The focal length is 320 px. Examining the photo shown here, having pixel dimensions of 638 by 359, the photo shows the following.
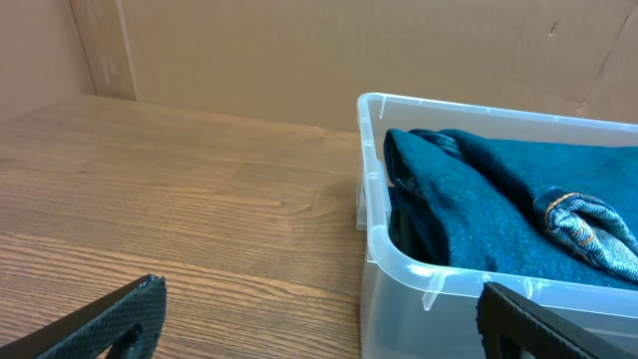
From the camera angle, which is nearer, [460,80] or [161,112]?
[460,80]

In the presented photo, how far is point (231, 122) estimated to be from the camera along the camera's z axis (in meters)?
0.60

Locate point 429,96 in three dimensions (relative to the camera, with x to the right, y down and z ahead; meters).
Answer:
(0.195, -0.152, 0.581)

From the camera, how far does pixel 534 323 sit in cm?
7.0

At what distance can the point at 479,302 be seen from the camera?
9.5cm

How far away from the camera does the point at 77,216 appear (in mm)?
351

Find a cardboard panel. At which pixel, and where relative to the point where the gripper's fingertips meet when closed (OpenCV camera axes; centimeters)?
[300,50], offset (-3.4, -26.2, 47.1)

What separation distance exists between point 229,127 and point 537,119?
0.47 metres

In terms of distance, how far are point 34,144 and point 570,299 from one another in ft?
2.10

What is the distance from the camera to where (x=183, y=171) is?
0.45m

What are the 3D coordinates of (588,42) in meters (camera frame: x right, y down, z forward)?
(0.432, -0.223, 0.516)

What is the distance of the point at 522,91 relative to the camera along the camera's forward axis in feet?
1.84

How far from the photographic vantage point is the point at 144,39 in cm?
59.2

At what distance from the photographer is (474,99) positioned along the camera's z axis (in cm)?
57.6

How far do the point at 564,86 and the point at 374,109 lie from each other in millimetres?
407

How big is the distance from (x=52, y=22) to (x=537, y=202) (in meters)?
0.77

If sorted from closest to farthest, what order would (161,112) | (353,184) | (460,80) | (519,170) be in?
(519,170) → (353,184) → (460,80) → (161,112)

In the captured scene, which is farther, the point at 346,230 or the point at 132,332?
the point at 346,230
